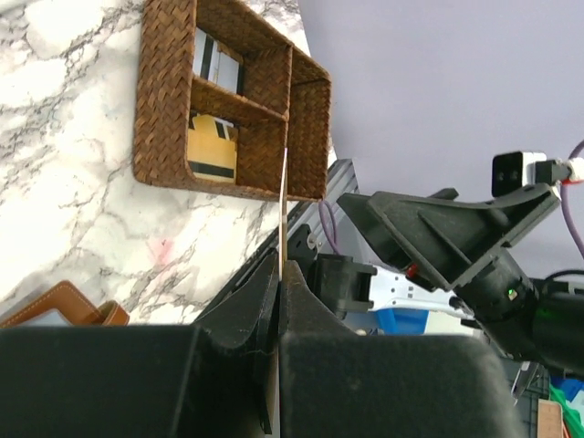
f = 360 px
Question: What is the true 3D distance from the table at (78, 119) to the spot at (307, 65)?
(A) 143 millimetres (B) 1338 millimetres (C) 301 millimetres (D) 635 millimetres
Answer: (C)

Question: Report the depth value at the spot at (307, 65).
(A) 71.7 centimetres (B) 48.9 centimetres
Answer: (B)

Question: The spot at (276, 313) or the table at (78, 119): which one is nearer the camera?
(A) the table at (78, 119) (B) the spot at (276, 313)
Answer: (B)

